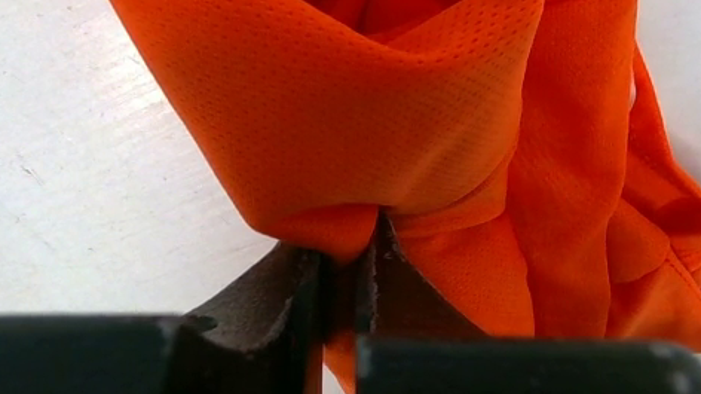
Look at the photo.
- To get my fingers lined up with the cloth located at (391, 86), which way and how far do I move sideways? Answer in a sentence.
- The off-center distance of the cloth located at (391, 86) from the gripper centerline is 0.009 meters to the right.
